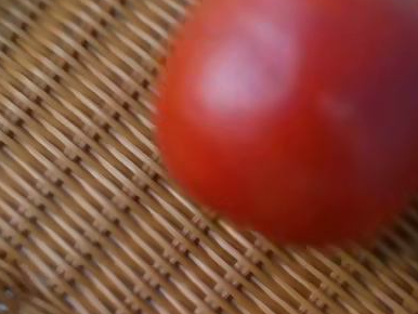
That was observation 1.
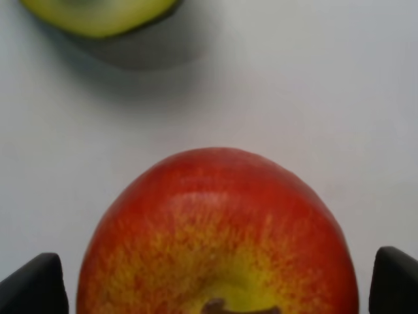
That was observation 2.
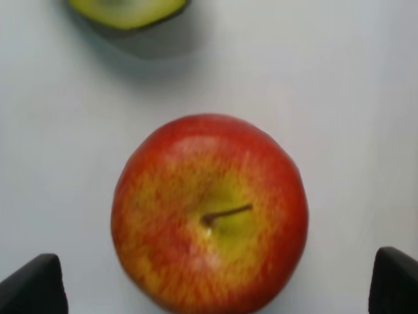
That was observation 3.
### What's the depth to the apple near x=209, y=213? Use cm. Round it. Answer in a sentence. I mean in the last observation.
In camera coordinates, the apple near x=209, y=213 has a depth of 14 cm.

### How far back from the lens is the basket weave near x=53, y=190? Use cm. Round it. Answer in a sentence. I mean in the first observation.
The image puts the basket weave near x=53, y=190 at a depth of 23 cm.

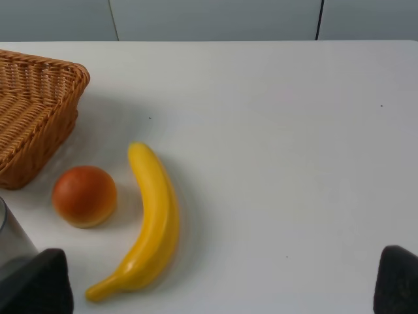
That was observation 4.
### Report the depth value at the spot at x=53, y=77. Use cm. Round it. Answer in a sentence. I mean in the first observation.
Measured from the camera, the spot at x=53, y=77 is 24 cm away.

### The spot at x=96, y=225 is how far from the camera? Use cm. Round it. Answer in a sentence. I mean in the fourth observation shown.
The camera depth at the spot at x=96, y=225 is 43 cm.

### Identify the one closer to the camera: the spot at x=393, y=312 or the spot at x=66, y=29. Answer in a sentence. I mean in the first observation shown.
Comparing the spot at x=393, y=312 with the spot at x=66, y=29, the nearer to the camera is the spot at x=393, y=312.

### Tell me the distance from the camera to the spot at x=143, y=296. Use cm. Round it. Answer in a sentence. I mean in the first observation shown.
The camera is separated from the spot at x=143, y=296 by 22 cm.

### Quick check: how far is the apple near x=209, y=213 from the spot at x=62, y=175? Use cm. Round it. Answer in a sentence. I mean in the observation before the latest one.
Measured point to point, the apple near x=209, y=213 and the spot at x=62, y=175 are 10 cm apart.

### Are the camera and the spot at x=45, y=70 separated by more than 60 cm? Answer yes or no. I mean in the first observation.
No.

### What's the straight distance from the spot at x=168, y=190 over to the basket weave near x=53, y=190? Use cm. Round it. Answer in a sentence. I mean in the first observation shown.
The distance from the spot at x=168, y=190 to the basket weave near x=53, y=190 is 4 cm.

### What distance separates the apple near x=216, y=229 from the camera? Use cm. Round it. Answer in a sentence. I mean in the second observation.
From the lens, the apple near x=216, y=229 is about 9 cm away.

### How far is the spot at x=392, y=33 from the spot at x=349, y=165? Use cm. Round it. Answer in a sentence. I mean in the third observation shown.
Going straight from the spot at x=392, y=33 to the spot at x=349, y=165 covers 7 cm.

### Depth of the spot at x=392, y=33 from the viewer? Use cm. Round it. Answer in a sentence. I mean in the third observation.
Measured from the camera, the spot at x=392, y=33 is 20 cm away.

